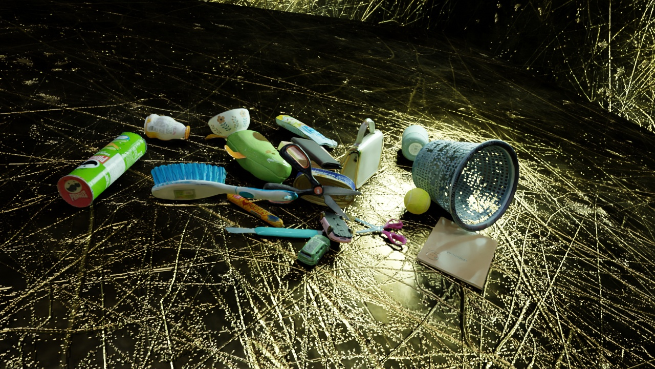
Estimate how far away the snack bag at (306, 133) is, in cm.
139.4
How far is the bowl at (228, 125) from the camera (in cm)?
128.4
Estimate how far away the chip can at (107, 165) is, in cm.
100.8
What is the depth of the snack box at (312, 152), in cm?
124.1
